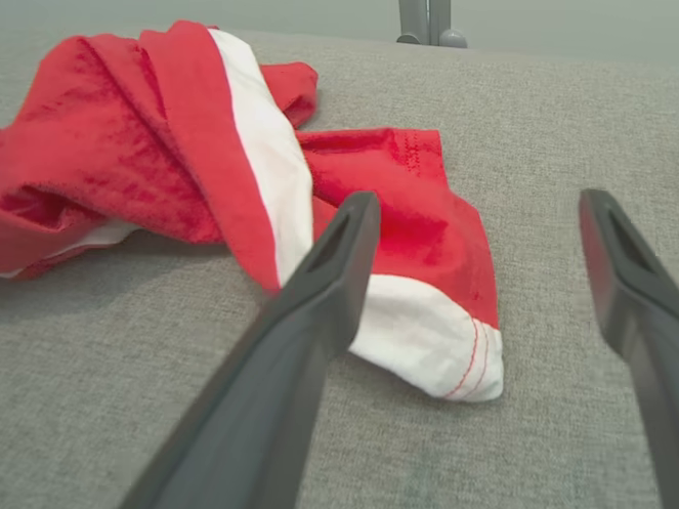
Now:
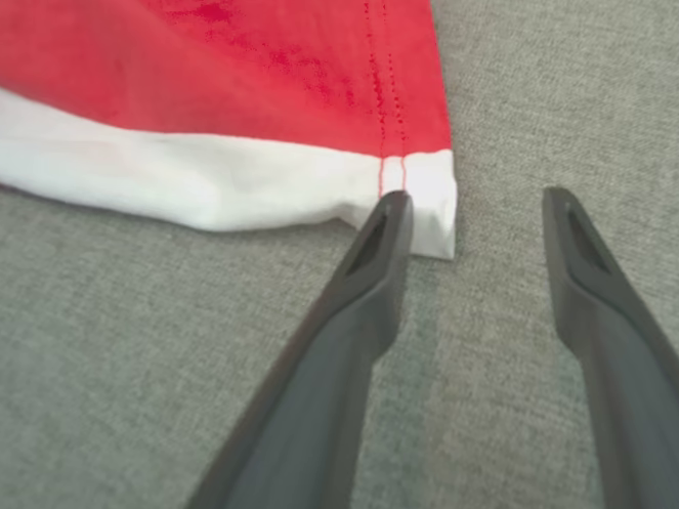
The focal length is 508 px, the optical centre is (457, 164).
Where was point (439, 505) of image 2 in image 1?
out of view
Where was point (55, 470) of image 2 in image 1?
out of view
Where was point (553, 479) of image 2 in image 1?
out of view
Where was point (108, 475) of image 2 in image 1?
out of view
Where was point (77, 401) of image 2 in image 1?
out of view
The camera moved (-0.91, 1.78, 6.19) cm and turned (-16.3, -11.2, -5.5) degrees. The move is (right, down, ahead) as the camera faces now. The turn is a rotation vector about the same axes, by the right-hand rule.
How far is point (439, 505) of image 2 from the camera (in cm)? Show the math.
In image 1: out of view, so can't triangulate
Depth ≈ 9.4 cm
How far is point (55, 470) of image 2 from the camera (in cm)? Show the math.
In image 1: out of view, so can't triangulate
Depth ≈ 10.1 cm
